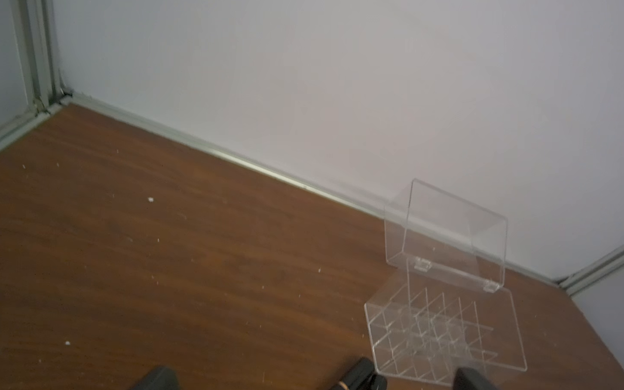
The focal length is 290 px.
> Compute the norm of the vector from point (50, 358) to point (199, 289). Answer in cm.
12.9
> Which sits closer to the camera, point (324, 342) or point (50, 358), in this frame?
point (50, 358)
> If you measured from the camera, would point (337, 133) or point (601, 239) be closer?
point (337, 133)
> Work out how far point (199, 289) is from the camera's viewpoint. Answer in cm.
32.1
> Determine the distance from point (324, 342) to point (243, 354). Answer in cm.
9.9
